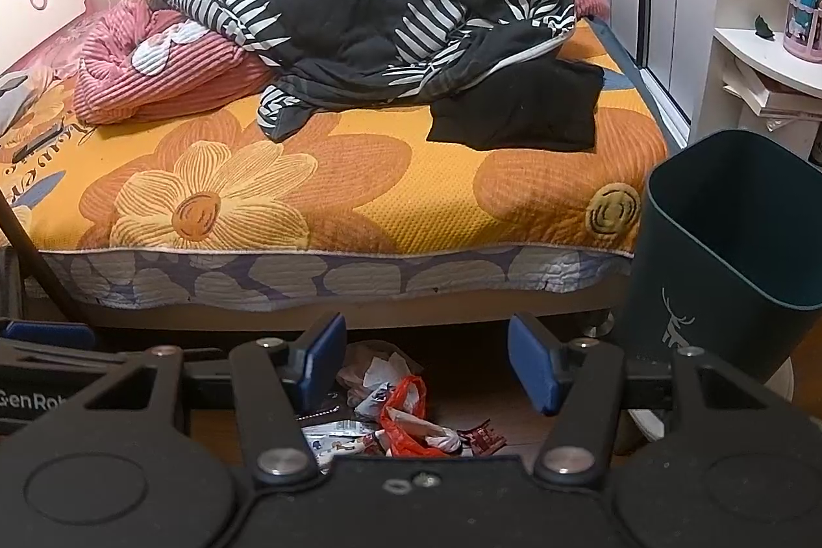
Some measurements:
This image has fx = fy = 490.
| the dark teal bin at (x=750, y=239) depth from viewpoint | 53.7 centimetres. |
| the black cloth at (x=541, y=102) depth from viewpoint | 60.6 centimetres. |
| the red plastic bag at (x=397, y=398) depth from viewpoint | 66.9 centimetres. |
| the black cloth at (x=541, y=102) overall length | 23.0 centimetres. |
